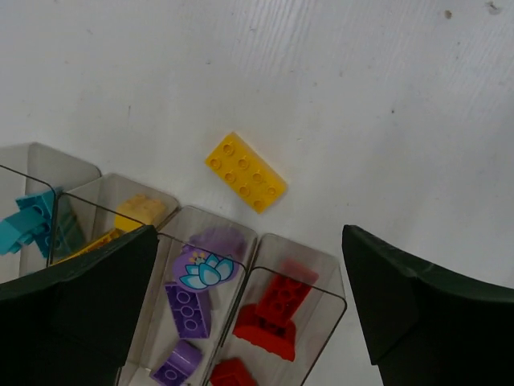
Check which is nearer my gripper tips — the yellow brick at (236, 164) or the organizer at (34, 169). My pick is the yellow brick.
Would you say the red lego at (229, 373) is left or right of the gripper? Left, no doubt.
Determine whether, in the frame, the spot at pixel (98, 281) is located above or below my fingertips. The spot at pixel (98, 281) appears below the fingertips in the frame.
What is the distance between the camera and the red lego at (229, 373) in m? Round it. Maybe 0.32 metres.
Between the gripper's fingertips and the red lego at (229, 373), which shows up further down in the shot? In the shot, the red lego at (229, 373) appears further down.
